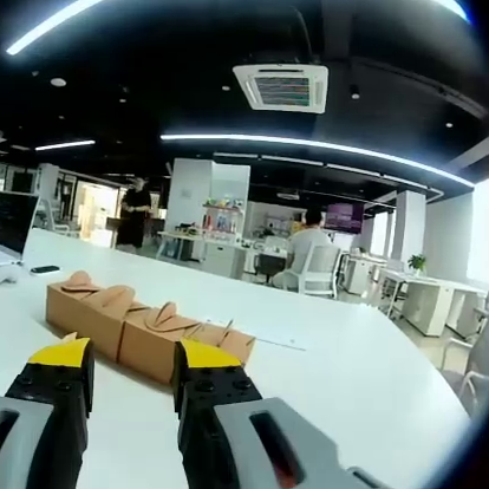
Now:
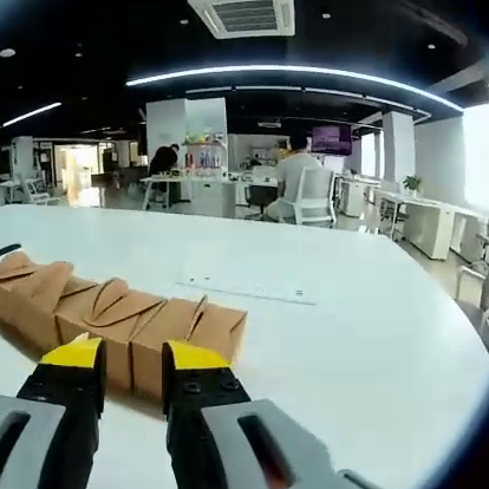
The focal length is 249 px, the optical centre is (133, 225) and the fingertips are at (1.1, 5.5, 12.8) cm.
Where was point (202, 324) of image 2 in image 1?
[228, 338]
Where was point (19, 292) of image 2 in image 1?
[89, 302]
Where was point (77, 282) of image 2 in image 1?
[137, 303]
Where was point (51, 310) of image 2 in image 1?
[120, 317]
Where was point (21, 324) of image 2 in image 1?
[80, 328]
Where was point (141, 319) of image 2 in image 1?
[187, 331]
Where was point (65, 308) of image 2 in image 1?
[131, 318]
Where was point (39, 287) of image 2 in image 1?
[108, 301]
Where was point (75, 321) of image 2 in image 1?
[139, 326]
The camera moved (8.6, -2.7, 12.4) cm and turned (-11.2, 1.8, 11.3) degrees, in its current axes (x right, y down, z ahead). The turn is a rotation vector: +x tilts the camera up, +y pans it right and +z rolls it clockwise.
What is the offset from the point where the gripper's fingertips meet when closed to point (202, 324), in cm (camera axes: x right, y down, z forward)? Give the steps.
Same point in image 1: (228, 338)
Lens distortion: too large to triangulate
Depth ≈ 22.5 cm
Right of the camera ≈ 6.8 cm
Down from the camera ≈ 9.7 cm
From the fingertips = (right, down, depth) − fingertips = (6.8, 9.7, 22.5) − (1.1, 5.5, 12.8) = (5.7, 4.2, 9.7) cm
Would the fingertips close on that exact spot? no
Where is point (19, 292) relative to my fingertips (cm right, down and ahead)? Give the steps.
Same point in image 1: (89, 302)
Lens distortion: too large to triangulate
Depth ≈ 30.2 cm
Right of the camera ≈ -15.3 cm
Down from the camera ≈ 9.0 cm
From the fingertips = (right, down, depth) − fingertips = (-15.3, 9.0, 30.2) − (1.1, 5.5, 12.8) = (-16.4, 3.5, 17.4) cm
Would the fingertips close on that exact spot? no
